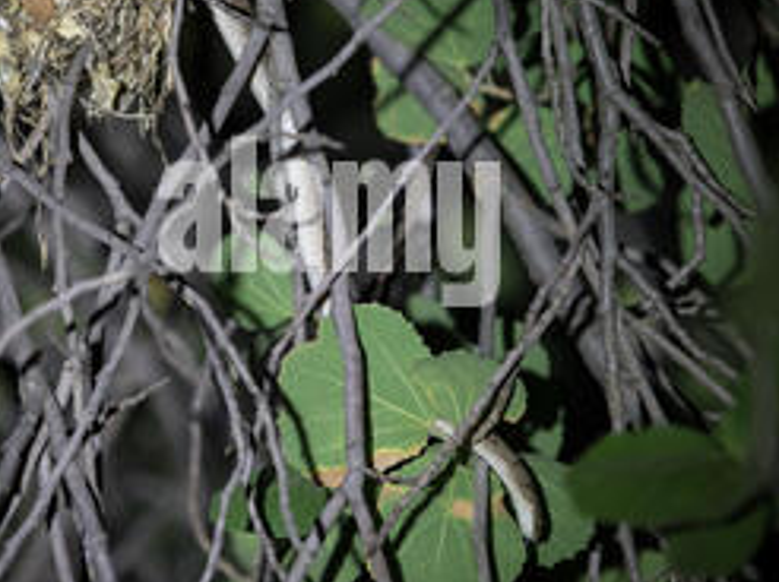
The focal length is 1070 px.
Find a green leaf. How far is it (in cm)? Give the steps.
Location: (387, 393)
Endpoints: (283, 415), (517, 384)
Apparent span = √((517 − 283)² + (415 − 384)²) = 236 px
Actual span ≈ 8.0 cm
Distance from the camera = focal length × actual span ÷ apparent span = 1070 × 8.0 ÷ 236 = 36.3 cm
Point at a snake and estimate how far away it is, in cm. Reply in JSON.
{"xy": [235, 39], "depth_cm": 41.1}
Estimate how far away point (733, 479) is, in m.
0.283
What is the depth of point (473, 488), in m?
0.360
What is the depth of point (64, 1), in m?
0.402
